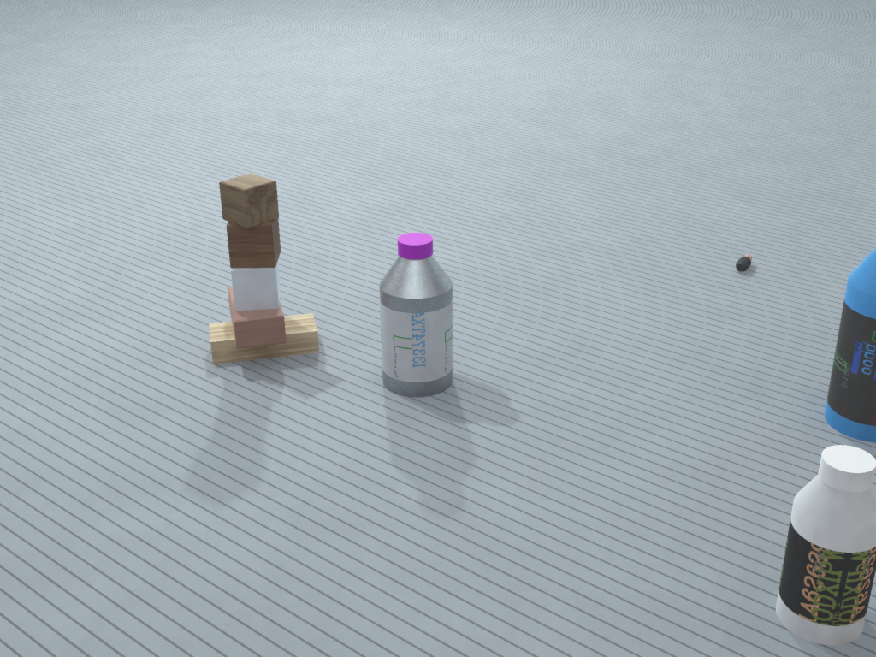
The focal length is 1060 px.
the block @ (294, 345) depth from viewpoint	99.1 cm
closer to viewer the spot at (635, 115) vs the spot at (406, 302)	the spot at (406, 302)
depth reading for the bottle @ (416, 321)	88.9 cm
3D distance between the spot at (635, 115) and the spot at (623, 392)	97.9 cm
